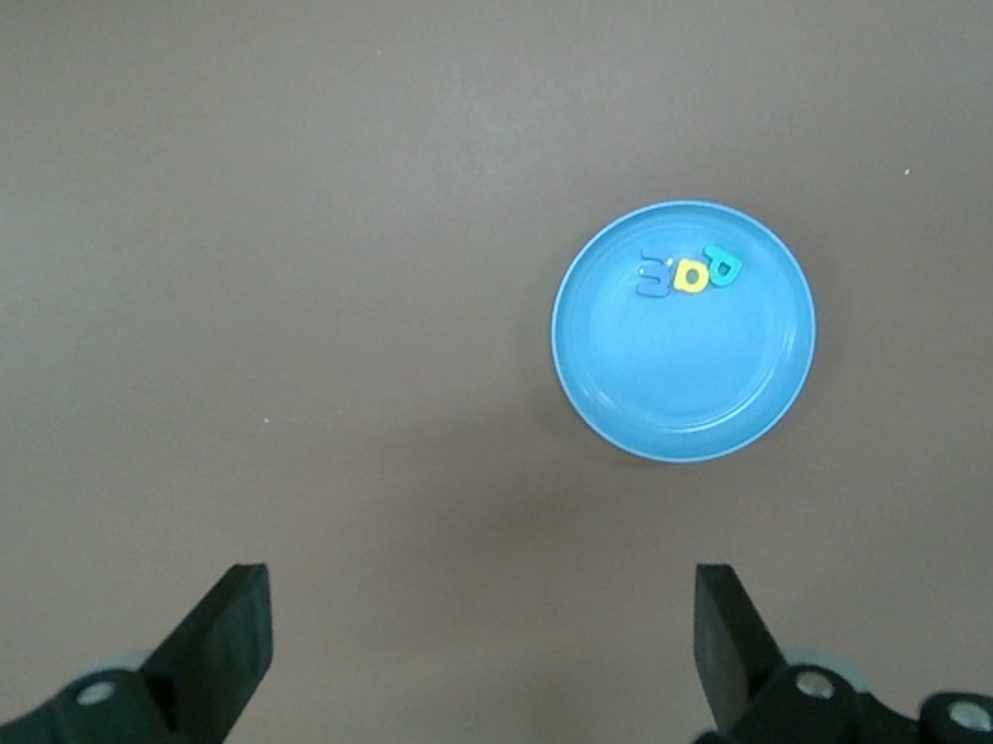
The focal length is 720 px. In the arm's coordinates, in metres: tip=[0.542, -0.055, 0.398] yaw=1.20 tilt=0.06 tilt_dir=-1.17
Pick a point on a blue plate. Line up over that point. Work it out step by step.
Blue plate: at (683, 309)
Where the gripper would land: (539, 321)
Offset right in the image ≈ 0.111 m
Offset up in the image ≈ 0.008 m
Image right, in the arm's axes = (cos(yaw), sin(yaw)) = (cos(1.20), sin(1.20)) = (0.362, 0.932)
Image up, in the arm's axes = (-sin(yaw), cos(yaw)) = (-0.932, 0.362)
Move = offset right × image right + offset up × image up = 0.111 × (0.362, 0.932) + 0.008 × (-0.932, 0.362) = (0.033, 0.106) m
Target = tip + move = (0.542, -0.055) + (0.033, 0.106) = (0.575, 0.051) m
Distance to move = √(0.033² + 0.106²) = 0.111 m
Lined up before the move (within 0.02 m)? 0.111 ≥ 0.02, so no
